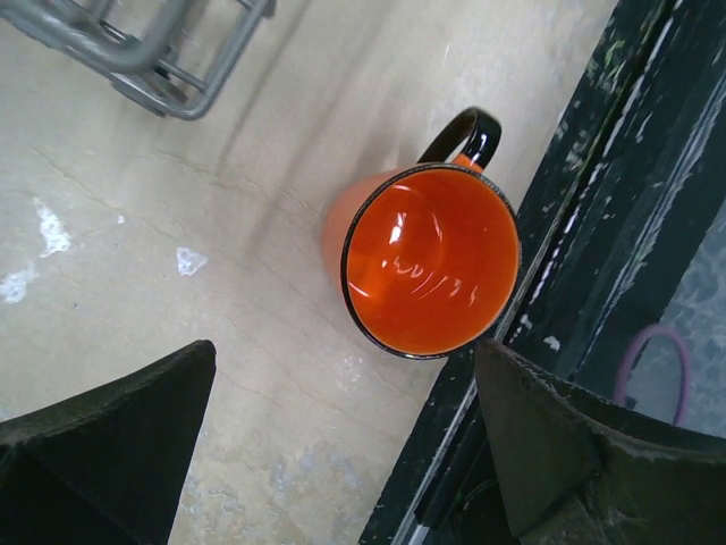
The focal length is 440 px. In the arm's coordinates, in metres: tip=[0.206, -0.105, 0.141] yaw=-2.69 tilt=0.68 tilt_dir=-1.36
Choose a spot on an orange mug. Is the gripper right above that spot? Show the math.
Orange mug: at (422, 241)
Going straight down, the gripper lands at: (313, 280)
Offset right in the image ≈ 0.068 m
Offset up in the image ≈ 0.024 m
Image right, in the arm's axes = (cos(yaw), sin(yaw)) = (cos(-2.69), sin(-2.69)) = (-0.900, -0.436)
Image up, in the arm's axes = (-sin(yaw), cos(yaw)) = (0.436, -0.900)
Move = offset right × image right + offset up × image up = 0.068 × (-0.900, -0.436) + 0.024 × (0.436, -0.900) = (-0.051, -0.051) m
New position = tip + move = (0.206, -0.105) + (-0.051, -0.051) = (0.155, -0.156) m
Distance to move = √((-0.051)² + (-0.051)²) = 0.072 m
Lined up (within 0.02 m)? 0.072 ≥ 0.02, so no
